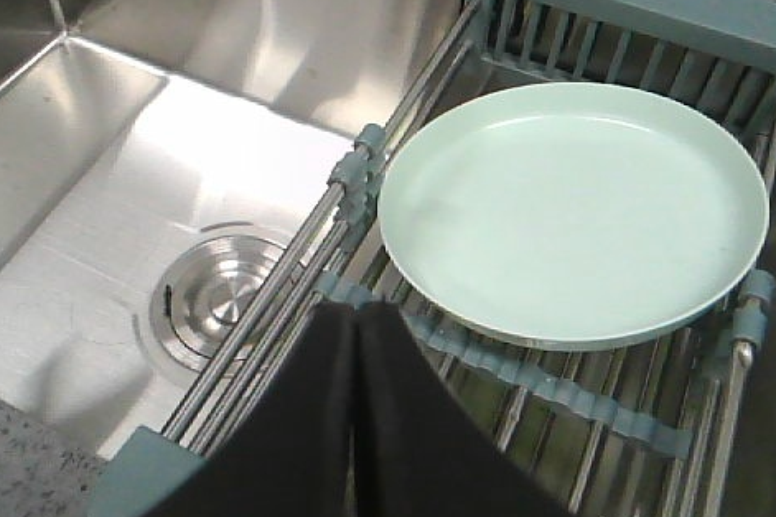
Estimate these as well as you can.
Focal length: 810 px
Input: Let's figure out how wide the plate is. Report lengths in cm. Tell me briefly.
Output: Somewhere near 17.8cm.
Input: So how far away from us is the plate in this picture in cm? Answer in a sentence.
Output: The plate sits about 41.9cm away.
